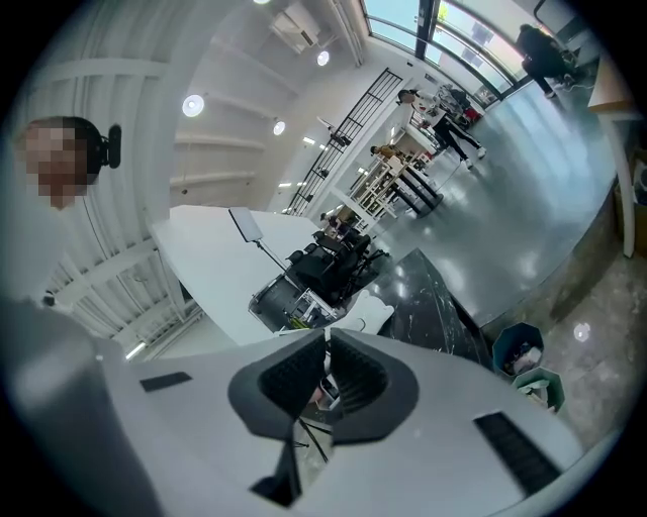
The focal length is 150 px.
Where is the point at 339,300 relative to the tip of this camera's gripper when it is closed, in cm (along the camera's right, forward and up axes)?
(21.6, 216.5, -63.9)

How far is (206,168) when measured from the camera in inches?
177.05

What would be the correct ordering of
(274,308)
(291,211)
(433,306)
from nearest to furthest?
(433,306)
(274,308)
(291,211)

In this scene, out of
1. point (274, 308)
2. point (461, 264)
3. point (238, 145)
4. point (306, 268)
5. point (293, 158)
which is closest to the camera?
point (461, 264)

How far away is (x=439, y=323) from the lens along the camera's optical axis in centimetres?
22.1

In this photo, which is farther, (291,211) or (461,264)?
(291,211)

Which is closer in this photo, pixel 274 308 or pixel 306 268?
pixel 274 308

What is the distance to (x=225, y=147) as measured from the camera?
450.0 centimetres

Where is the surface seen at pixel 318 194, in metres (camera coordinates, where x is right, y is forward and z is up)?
(-0.268, 6.088, 2.525)

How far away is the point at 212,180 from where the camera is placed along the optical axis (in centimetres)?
498.1

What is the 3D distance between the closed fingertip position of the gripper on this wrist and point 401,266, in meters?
0.487

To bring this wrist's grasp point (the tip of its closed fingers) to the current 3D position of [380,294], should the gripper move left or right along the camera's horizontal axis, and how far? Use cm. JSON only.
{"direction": "right", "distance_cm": 19.3}

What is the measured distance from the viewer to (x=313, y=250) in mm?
3134

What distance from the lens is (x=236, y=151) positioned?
4.996 m

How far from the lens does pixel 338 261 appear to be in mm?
2364

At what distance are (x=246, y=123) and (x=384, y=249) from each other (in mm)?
6421

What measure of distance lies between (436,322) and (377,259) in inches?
100.37

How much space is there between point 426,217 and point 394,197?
3498 mm

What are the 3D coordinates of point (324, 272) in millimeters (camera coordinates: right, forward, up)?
(-19, 2085, -234)

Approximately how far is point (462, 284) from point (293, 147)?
23.491 feet

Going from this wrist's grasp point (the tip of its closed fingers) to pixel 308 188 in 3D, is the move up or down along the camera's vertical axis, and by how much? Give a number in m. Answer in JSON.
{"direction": "up", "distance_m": 3.073}

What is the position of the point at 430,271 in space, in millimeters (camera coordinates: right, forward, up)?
(302, 390, -46)

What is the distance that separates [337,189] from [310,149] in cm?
215.7

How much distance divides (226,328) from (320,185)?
5.923 m

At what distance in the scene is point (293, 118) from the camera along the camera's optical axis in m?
4.918

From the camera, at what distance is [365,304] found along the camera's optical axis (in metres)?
0.371
